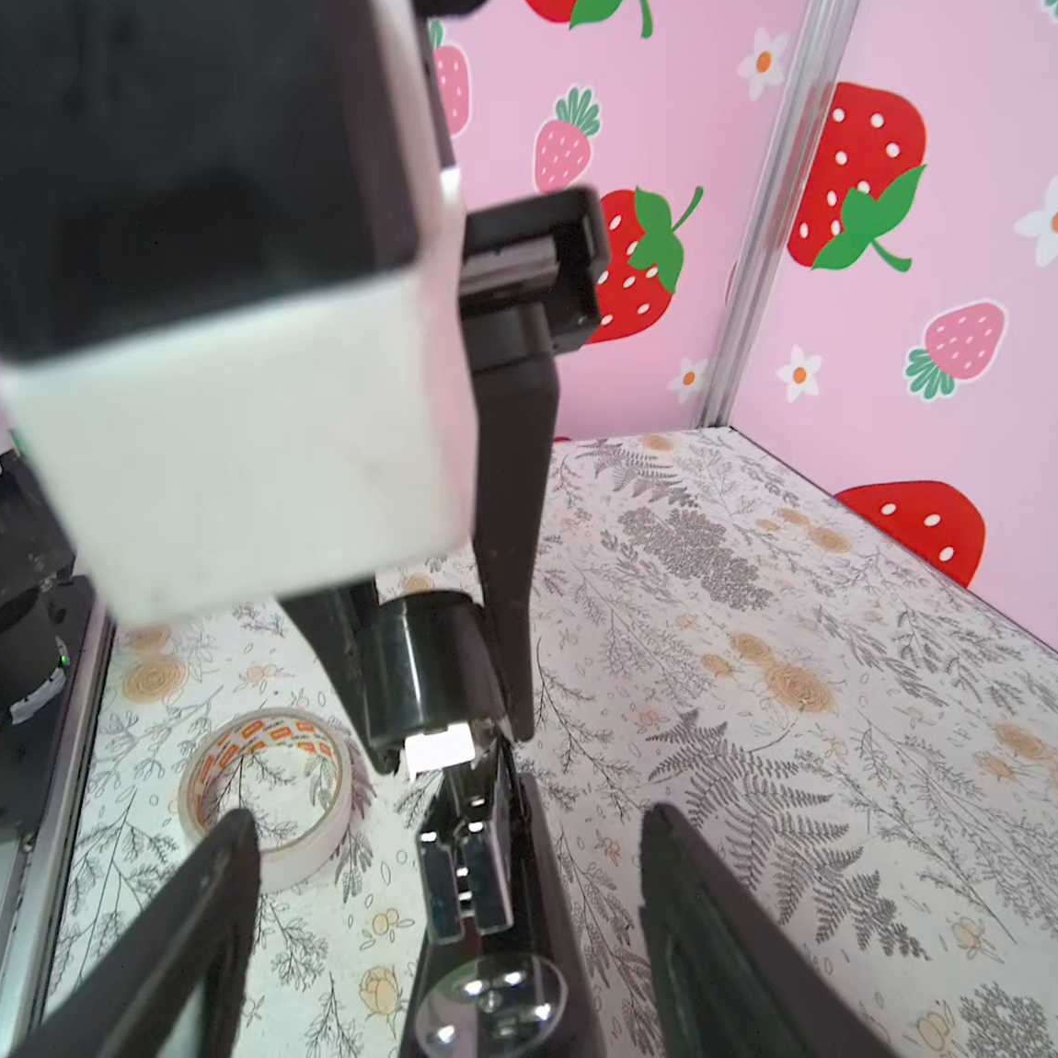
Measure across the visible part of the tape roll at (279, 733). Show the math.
Real span ≈ 9.7 cm
Edges: (199, 746), (342, 838)
Apparent span = sqrt((342 - 199)^2 + (838 - 746)^2) = 170 px
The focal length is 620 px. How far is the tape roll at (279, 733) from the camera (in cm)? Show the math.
Distance from the camera = focal length * real span / apparent span = 620 * 9.7 / 170 = 35.4 cm
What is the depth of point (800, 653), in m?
0.479
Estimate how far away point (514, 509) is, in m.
0.119
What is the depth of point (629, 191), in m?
0.693
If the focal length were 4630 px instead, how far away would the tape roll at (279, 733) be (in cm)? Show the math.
Distance from the camera = focal length * real span / apparent span = 4630 * 9.7 / 170 = 264.2 cm
